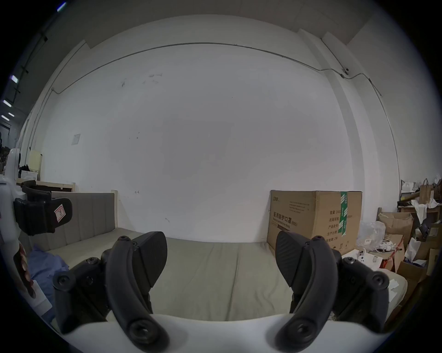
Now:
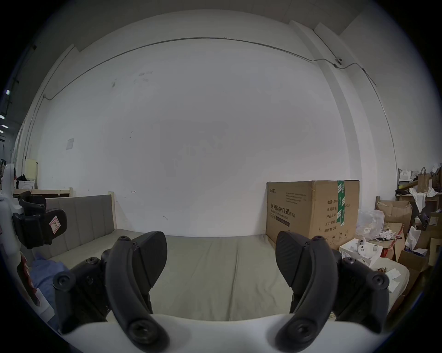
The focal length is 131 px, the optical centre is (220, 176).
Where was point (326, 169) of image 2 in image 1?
[329, 179]
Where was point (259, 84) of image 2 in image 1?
[267, 92]
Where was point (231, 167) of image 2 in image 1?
[236, 174]
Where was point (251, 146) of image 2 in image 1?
[257, 153]
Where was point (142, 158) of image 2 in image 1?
[148, 159]
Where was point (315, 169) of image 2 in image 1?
[318, 179]
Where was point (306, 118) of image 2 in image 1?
[311, 128]
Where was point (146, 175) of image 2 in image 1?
[150, 176]
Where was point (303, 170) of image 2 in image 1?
[307, 180]
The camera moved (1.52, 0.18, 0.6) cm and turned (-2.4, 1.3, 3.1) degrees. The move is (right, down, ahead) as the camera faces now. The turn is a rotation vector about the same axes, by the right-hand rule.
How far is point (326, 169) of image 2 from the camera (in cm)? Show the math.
Match in image 1: (329, 179)
Lens distortion: too large to triangulate
Estimated depth ~ 119.4 cm
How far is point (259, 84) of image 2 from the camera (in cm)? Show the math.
Match in image 1: (267, 92)
Lens distortion: too large to triangulate
Estimated depth ~ 120.4 cm
